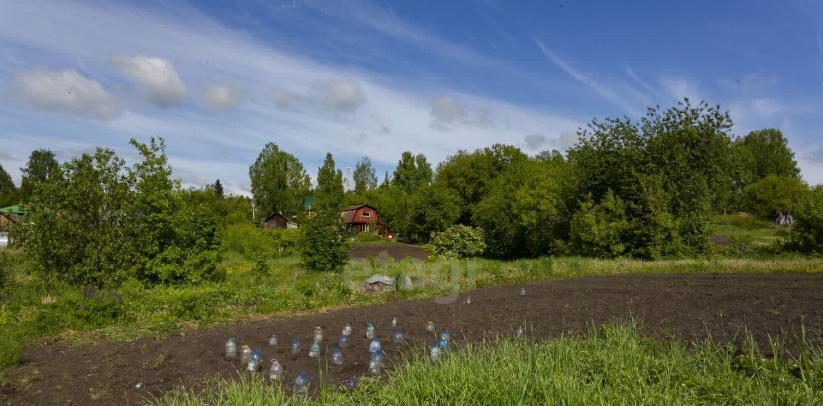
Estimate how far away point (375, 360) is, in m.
4.94
